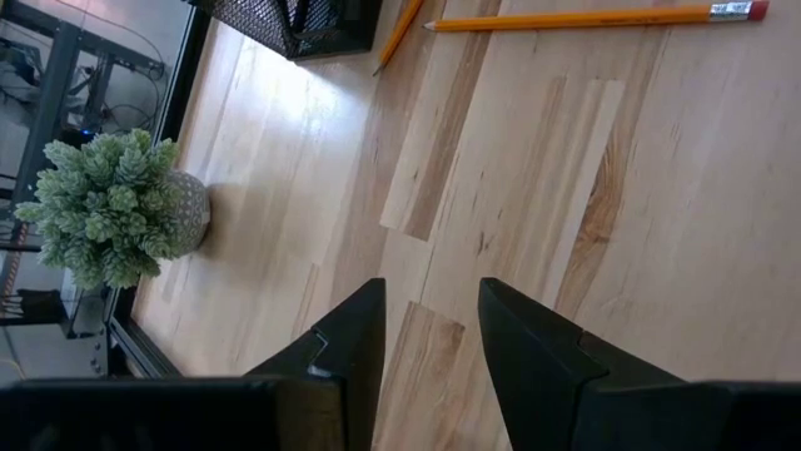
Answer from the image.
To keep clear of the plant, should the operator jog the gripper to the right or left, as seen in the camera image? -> Right.
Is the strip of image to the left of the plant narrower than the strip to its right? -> Yes.
